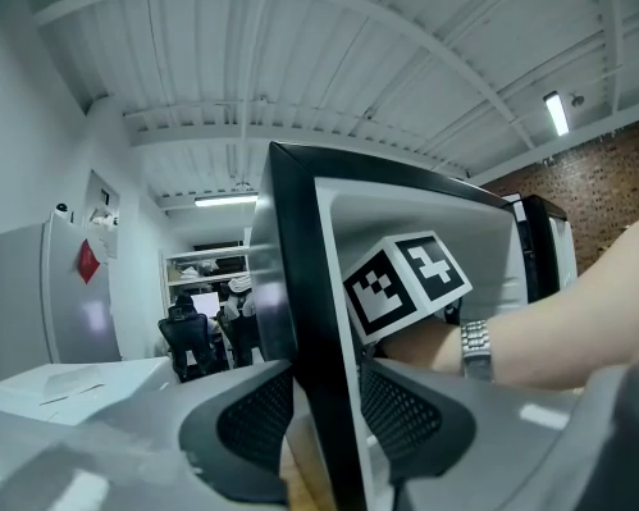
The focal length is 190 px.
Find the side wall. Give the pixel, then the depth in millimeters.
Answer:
(306, 264), 101 millimeters

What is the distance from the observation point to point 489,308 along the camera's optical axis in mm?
292

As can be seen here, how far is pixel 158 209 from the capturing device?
104.19 inches

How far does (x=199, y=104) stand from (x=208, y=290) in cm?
258.3

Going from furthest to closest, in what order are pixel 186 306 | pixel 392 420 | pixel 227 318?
pixel 186 306, pixel 227 318, pixel 392 420

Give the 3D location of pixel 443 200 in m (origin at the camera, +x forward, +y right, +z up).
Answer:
(0.149, 0.108, 0.049)

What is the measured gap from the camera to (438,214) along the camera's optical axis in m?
0.16

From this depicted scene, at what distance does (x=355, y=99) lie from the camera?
67.78 inches

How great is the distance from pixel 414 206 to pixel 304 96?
217.0 centimetres

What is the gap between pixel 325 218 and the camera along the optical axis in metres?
0.10

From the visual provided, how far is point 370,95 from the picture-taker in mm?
1672

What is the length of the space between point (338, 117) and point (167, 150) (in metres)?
2.10

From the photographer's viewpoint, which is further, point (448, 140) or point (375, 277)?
point (448, 140)

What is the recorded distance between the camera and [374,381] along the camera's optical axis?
0.08 metres

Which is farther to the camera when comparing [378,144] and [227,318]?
[378,144]

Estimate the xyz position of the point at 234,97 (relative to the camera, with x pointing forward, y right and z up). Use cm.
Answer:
(150.0, -82.0, 152.9)

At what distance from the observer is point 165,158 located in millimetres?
1972

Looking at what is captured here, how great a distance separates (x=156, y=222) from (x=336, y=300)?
3.64m
